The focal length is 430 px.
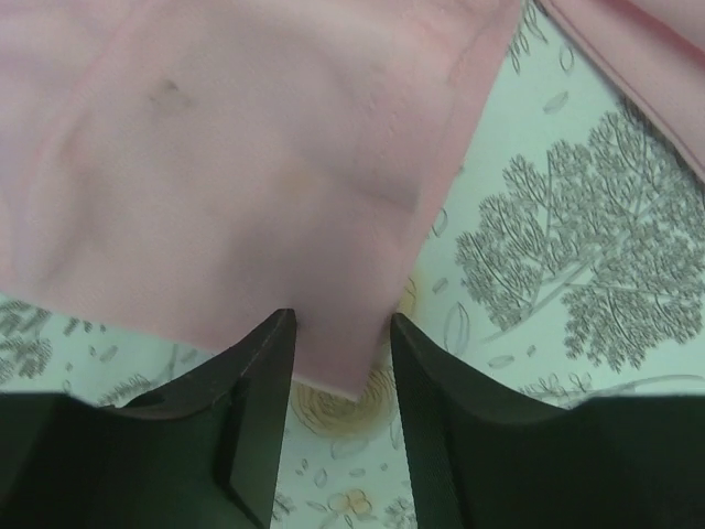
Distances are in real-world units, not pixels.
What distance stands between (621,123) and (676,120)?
0.016 m

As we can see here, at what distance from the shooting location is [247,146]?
0.438 ft

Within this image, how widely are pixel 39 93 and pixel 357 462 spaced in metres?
0.170

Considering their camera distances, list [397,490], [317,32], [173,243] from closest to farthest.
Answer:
[317,32] < [173,243] < [397,490]

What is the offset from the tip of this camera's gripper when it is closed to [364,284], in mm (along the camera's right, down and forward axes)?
(8, -12, -4)

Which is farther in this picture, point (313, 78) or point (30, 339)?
point (30, 339)

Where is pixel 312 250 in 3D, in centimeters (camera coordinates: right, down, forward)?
(-1.0, -0.6, 14.2)

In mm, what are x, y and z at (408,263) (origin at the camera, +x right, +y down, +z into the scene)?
(21, -2, 144)

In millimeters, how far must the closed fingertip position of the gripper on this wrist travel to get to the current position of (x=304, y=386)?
32

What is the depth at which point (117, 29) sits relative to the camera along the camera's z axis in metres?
0.126

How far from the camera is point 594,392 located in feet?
0.517

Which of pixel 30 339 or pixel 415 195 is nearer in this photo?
pixel 415 195

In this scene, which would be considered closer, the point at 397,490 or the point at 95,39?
the point at 95,39

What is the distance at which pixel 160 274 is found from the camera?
0.482 ft

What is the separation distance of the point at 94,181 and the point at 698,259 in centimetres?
20.1

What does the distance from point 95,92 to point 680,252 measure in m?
0.194

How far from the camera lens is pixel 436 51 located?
12.4 cm

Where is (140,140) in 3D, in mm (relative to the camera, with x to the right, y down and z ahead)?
(-64, -40, 136)

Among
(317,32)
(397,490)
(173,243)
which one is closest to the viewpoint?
(317,32)

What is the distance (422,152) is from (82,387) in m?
0.153

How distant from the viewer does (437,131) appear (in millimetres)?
129

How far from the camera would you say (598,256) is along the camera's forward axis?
14.2cm

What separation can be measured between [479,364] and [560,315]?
32 millimetres

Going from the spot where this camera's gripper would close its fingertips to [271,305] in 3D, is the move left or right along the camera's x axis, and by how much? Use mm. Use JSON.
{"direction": "left", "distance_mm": 24}

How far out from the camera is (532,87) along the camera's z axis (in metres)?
0.127

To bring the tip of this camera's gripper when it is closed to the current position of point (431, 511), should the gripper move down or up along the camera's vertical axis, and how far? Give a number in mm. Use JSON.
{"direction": "down", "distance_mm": 23}

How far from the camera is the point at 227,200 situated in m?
0.139
